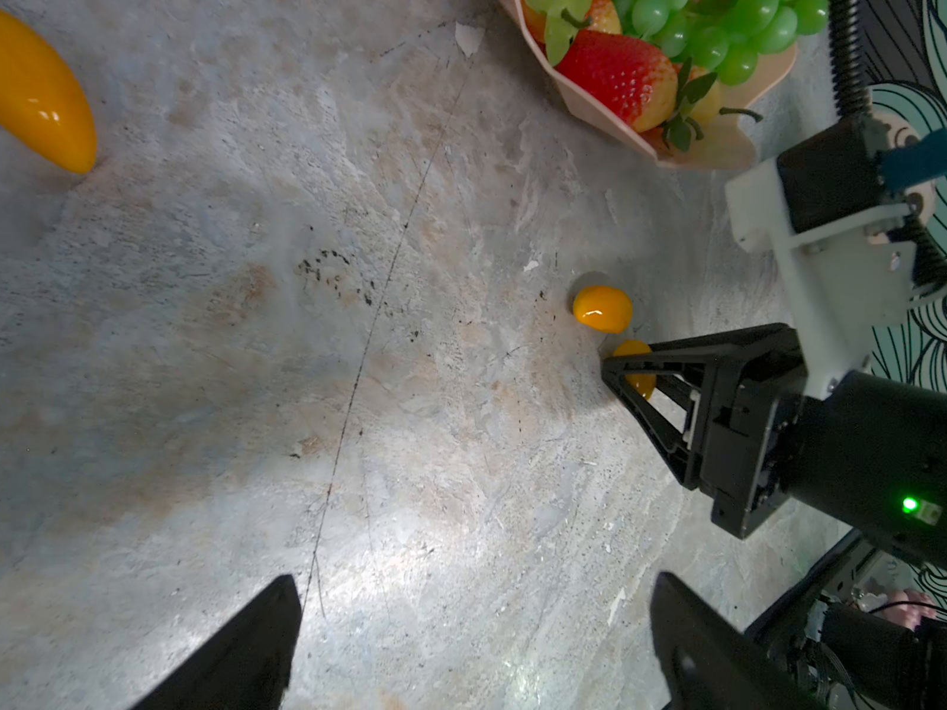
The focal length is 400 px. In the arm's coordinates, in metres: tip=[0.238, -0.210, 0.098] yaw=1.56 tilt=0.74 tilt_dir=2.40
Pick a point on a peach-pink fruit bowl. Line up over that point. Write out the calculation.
Peach-pink fruit bowl: pixel (710, 148)
Spot straight below the gripper: (367, 497)
Offset right in the picture ≈ 0.163 m
Offset up in the picture ≈ 0.163 m
Picture right, in the arm's axes = (cos(yaw), sin(yaw)) = (cos(1.56), sin(1.56)) = (0.011, 1.000)
Picture up, in the arm's axes = (-sin(yaw), cos(yaw)) = (-1.000, 0.011)
Move = offset right × picture right + offset up × picture up = 0.163 × (0.011, 1.000) + 0.163 × (-1.000, 0.011) = (-0.161, 0.165) m
Goal = tip + move = (0.238, -0.210) + (-0.161, 0.165) = (0.077, -0.045) m
Distance to move = √((-0.161)² + 0.165²) = 0.231 m
Lined up before moving (within 0.02 m)? 0.231 ≥ 0.02, so no
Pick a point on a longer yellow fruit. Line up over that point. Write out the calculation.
Longer yellow fruit: pixel (17, 86)
Spot straight below the gripper: (367, 497)
Offset right in the picture ≈ -0.102 m
Offset up in the picture ≈ 0.121 m
Picture right, in the arm's axes = (cos(yaw), sin(yaw)) = (cos(1.56), sin(1.56)) = (0.011, 1.000)
Picture up, in the arm's axes = (-sin(yaw), cos(yaw)) = (-1.000, 0.011)
Move = offset right × picture right + offset up × picture up = -0.102 × (0.011, 1.000) + 0.121 × (-1.000, 0.011) = (-0.122, -0.101) m
Goal = tip + move = (0.238, -0.210) + (-0.122, -0.101) = (0.116, -0.311) m
Distance to move = √((-0.122)² + (-0.101)²) = 0.158 m
Lined up before moving (within 0.02 m)? 0.158 ≥ 0.02, so no
